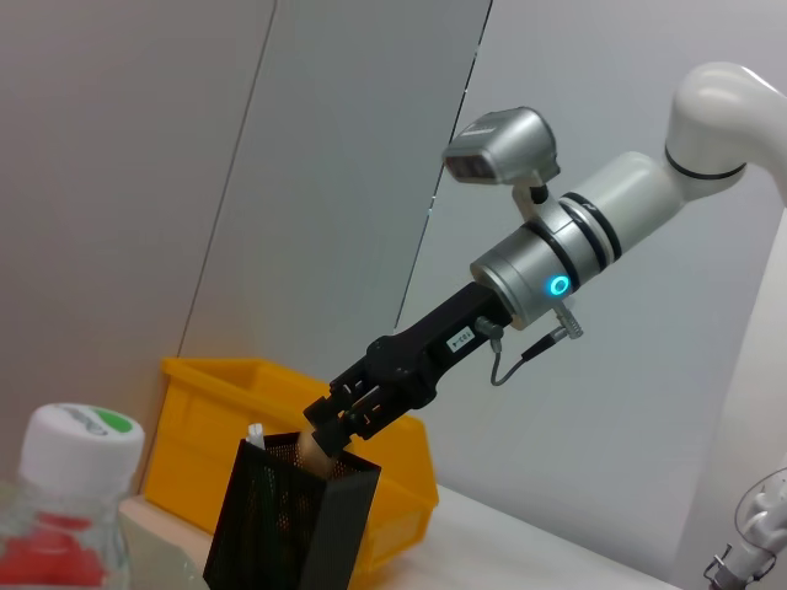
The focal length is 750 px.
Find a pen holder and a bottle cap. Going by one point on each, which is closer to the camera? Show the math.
Pen holder: pixel (290, 525), depth: about 46.4 cm
Bottle cap: pixel (80, 449), depth: about 20.5 cm
Comparison: 20.5 < 46.4
Closer to the camera: bottle cap
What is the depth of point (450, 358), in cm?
53.6
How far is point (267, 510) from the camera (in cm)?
47.2
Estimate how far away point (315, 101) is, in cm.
70.5
